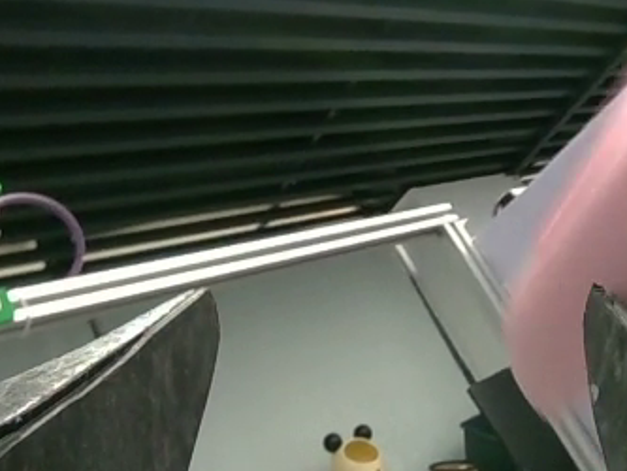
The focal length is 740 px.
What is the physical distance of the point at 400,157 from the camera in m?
4.166

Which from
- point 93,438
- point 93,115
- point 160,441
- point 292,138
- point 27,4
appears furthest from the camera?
point 292,138

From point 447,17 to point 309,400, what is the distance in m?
1.862

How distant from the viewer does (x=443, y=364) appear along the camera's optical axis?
3.804 meters

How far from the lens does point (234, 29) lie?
283.4 centimetres

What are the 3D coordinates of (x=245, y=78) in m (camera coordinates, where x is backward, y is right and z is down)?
(-3.072, -0.267, -0.643)

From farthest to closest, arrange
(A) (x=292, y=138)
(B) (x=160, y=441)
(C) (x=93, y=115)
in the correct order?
(A) (x=292, y=138), (C) (x=93, y=115), (B) (x=160, y=441)

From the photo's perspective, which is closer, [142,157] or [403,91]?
[142,157]

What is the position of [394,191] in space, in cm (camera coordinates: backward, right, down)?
(-442.5, 49.3, -26.7)

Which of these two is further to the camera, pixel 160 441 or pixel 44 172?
pixel 44 172

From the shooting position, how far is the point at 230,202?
3877mm

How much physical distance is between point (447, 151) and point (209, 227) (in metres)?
1.435

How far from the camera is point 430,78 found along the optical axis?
3.610m

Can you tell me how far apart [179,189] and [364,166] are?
103.7 cm

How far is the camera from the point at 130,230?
3.727 m

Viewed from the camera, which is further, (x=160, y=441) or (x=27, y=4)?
(x=27, y=4)

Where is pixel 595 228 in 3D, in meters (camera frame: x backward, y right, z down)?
(-0.150, 0.060, -0.001)

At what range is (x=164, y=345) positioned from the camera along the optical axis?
125 millimetres

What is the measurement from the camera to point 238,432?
10.986ft

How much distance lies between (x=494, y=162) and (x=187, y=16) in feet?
8.373

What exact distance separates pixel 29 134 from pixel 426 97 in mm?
1814

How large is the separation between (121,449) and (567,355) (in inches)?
4.03

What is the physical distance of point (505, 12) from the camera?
3.375m
